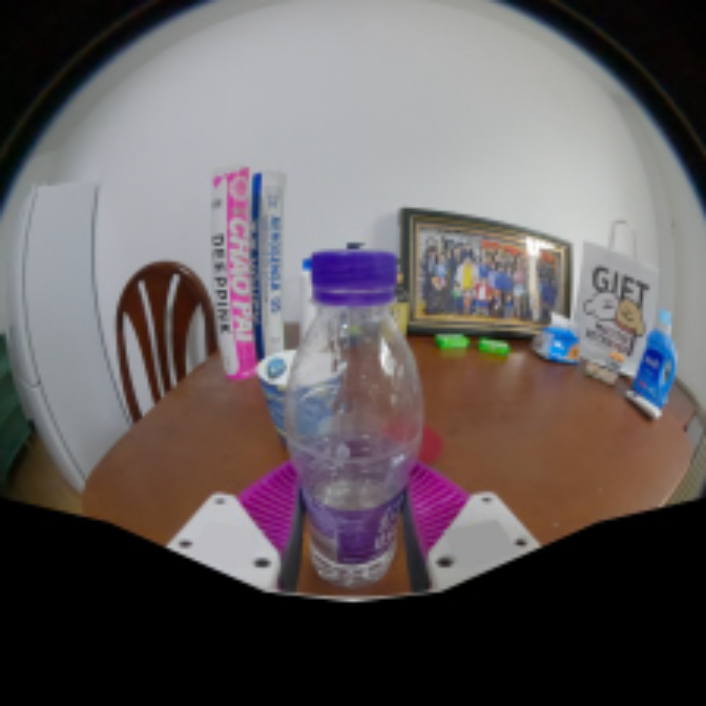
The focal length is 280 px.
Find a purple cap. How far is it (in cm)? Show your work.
Position in the image: (351, 278)
Endpoints: (353, 250), (353, 304)
Apparent size = 304 - 250 = 54 px
Actual size: about 1.7 cm
Distance from the camera = focal length * actual size / apparent size = 280 * 1.7 / 54 = 8.8 cm
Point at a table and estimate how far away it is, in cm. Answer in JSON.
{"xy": [537, 427], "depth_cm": 35.2}
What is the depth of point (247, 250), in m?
0.42
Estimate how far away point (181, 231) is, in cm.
69.1
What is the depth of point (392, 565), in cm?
17.8
